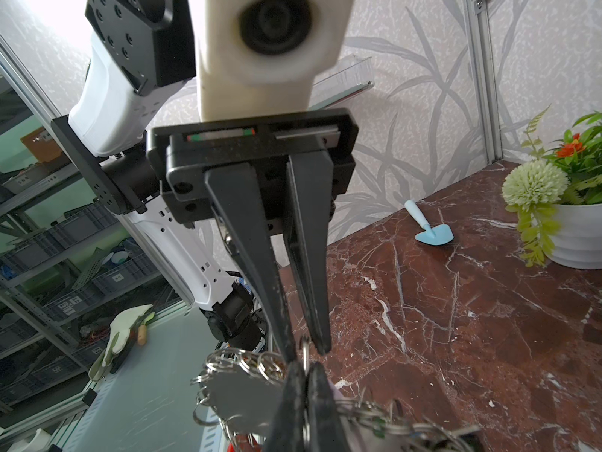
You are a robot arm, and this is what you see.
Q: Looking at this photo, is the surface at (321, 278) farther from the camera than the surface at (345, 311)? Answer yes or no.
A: No
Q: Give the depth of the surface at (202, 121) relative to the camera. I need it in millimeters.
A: 118
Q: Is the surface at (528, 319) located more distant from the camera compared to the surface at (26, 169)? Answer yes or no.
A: No
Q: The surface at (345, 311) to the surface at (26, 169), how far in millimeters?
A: 2347
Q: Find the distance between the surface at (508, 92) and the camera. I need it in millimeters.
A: 640
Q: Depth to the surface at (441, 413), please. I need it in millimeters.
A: 307
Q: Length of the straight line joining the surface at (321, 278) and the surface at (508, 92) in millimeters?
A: 816
